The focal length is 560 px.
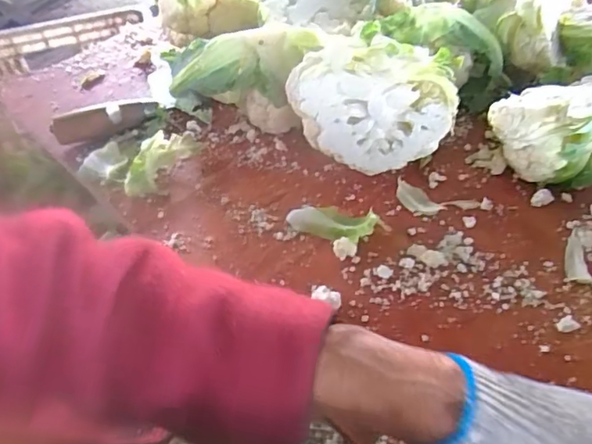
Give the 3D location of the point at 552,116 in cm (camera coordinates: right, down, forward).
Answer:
(18.2, -7.5, 39.2)

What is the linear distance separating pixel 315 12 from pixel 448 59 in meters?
0.187

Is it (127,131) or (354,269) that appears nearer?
(354,269)

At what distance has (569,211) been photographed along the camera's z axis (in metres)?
0.427

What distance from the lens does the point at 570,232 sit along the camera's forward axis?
1.347 ft

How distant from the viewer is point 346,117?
438mm

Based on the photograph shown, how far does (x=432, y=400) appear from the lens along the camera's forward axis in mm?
243

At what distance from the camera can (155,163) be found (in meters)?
0.499

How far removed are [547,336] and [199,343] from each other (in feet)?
0.751

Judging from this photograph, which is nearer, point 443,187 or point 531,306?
point 531,306

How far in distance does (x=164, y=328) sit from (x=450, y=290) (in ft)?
0.683

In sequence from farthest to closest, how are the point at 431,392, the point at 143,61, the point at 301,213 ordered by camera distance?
the point at 143,61 → the point at 301,213 → the point at 431,392

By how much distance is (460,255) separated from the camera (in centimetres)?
40.6

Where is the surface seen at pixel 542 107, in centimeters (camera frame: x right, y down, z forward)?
(17.3, -8.0, 38.7)

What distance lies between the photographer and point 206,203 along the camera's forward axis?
18.48 inches

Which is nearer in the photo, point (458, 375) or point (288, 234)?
point (458, 375)

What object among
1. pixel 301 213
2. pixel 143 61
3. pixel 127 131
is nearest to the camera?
pixel 301 213

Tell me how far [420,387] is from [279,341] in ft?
0.218

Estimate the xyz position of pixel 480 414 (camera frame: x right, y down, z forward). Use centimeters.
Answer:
(7.9, 8.2, 23.7)

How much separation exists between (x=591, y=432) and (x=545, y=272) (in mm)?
169

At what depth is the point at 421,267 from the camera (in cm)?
40.2

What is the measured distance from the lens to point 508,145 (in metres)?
0.418

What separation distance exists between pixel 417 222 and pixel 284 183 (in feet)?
0.388
